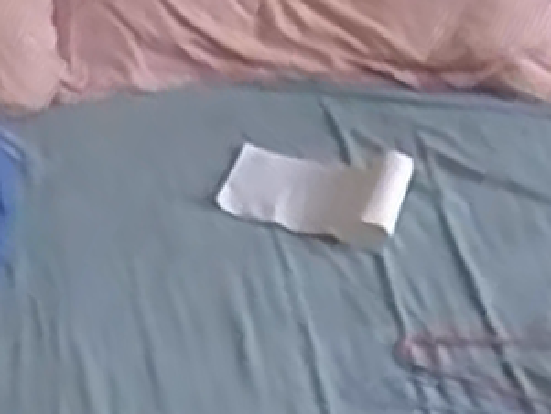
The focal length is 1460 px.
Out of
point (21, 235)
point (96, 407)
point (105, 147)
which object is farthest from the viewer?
point (105, 147)

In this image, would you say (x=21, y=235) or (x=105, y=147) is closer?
(x=21, y=235)

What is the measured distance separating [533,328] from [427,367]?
12.1 centimetres

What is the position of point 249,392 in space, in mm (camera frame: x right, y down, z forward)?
(-24, 174, 1378)

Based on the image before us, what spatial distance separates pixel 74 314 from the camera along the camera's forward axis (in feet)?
4.74

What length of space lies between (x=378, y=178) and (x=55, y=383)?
0.46 m

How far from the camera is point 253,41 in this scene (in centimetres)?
181.9

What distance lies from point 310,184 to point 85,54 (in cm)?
35.5

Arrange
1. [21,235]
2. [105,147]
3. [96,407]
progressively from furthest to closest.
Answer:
[105,147], [21,235], [96,407]

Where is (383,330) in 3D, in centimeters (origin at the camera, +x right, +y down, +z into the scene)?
(10.6, 12.2, 146.7)

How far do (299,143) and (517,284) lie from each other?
0.34 m

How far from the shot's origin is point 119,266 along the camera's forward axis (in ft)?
4.95

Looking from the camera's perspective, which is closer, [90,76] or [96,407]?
[96,407]

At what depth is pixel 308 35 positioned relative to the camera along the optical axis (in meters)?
1.83

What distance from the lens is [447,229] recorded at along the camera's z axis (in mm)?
1624

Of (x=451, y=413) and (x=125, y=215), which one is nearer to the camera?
(x=451, y=413)

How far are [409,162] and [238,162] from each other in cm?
19.7

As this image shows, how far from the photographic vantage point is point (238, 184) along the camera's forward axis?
5.462 ft

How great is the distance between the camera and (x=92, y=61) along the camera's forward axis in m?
1.80

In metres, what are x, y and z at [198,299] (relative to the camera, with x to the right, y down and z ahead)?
(-0.077, 0.093, 1.466)

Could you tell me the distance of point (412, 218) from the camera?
1.63 meters

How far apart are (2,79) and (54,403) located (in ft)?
1.70

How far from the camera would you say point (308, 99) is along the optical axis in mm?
1800
